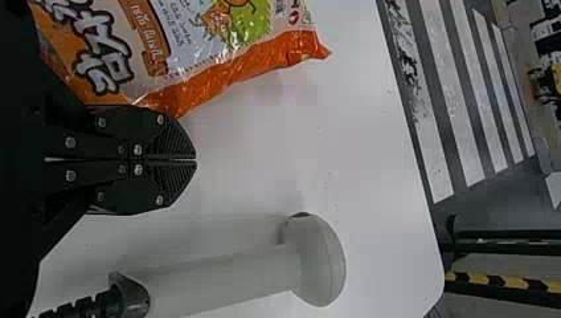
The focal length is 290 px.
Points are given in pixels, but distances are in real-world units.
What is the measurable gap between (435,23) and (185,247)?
3.452 meters

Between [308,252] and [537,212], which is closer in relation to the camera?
[308,252]

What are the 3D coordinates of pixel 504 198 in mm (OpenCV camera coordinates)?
(2523, 463, 3269)

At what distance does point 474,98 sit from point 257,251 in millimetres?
3804

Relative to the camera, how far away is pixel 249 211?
25.0 centimetres

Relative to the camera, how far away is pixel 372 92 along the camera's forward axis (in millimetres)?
416

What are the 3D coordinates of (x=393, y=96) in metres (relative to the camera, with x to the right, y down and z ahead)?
(0.172, -0.098, 0.454)

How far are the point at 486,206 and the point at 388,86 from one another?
10.007 feet

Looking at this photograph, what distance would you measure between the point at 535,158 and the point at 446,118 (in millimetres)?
3451

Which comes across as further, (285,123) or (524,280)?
(524,280)

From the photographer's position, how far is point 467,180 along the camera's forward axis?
8.660ft

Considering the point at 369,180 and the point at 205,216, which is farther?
the point at 369,180

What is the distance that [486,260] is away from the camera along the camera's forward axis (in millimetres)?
2009

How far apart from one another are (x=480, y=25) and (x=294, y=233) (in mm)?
5181

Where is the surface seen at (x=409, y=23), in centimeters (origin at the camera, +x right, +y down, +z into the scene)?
(108.2, -116.9, 248.0)

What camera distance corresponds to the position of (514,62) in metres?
4.969

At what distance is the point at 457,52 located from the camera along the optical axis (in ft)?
10.382

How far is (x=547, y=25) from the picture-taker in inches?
255.72

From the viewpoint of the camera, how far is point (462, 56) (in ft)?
10.748

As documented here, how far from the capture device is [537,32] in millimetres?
6621

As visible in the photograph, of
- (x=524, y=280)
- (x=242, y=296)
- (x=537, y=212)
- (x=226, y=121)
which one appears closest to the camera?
(x=242, y=296)

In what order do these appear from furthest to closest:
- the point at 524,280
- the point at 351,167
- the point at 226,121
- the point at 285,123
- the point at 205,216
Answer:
1. the point at 524,280
2. the point at 351,167
3. the point at 285,123
4. the point at 226,121
5. the point at 205,216

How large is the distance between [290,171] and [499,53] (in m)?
5.629
